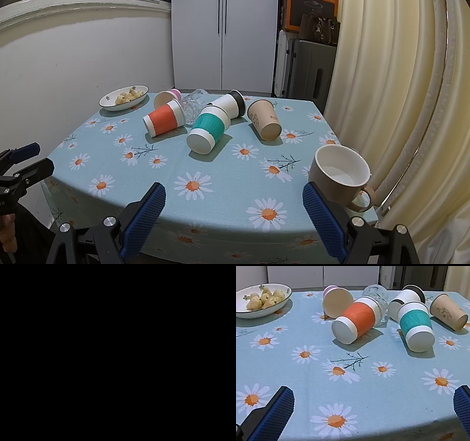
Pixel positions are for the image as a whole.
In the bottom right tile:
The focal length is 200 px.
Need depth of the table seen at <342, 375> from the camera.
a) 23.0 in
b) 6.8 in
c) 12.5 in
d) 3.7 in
c) 12.5 in
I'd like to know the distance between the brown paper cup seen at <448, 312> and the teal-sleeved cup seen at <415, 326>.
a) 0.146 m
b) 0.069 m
a) 0.146 m
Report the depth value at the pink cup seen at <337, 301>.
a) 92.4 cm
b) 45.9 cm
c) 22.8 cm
b) 45.9 cm
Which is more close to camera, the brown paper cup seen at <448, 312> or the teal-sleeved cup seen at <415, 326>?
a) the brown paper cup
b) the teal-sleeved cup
b) the teal-sleeved cup
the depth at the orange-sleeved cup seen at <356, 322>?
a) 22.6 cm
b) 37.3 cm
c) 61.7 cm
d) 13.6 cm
b) 37.3 cm
